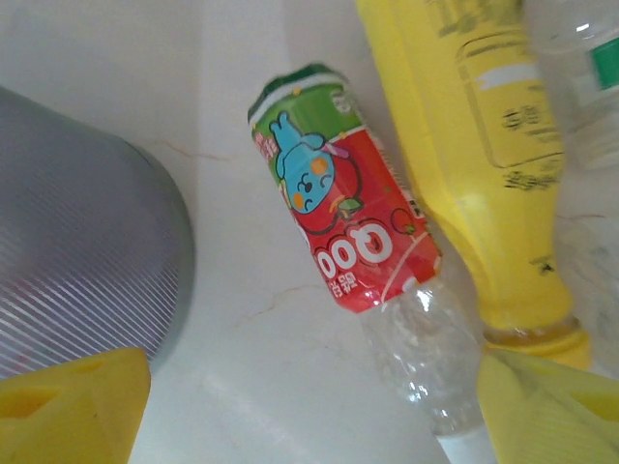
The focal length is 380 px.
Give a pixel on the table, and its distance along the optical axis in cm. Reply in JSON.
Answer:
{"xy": [117, 49], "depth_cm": 31.1}

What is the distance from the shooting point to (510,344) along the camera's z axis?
0.166 meters

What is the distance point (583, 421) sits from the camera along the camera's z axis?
0.060m

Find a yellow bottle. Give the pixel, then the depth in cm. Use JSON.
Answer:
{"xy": [474, 145], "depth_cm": 15.0}

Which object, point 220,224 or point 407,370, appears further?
point 220,224

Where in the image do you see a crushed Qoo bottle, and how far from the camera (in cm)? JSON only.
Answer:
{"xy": [348, 233], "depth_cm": 17.3}

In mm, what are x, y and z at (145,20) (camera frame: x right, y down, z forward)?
(-130, -170, 303)

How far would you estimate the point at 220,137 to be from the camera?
271 millimetres

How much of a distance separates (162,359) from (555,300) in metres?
0.241

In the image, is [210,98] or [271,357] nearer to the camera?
[271,357]

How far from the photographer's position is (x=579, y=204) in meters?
0.194

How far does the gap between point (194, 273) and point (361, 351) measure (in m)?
0.127

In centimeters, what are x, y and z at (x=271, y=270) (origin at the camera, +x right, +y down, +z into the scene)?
(-2.4, 2.5, 25.0)

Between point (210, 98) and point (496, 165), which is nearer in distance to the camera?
point (496, 165)

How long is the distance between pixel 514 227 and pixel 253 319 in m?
0.165

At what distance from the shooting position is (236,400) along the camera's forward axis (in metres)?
0.252

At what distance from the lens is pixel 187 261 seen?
266 mm

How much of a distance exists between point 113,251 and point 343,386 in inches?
6.11

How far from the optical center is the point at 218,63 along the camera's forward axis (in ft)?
0.904

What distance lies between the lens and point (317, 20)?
9.86 inches
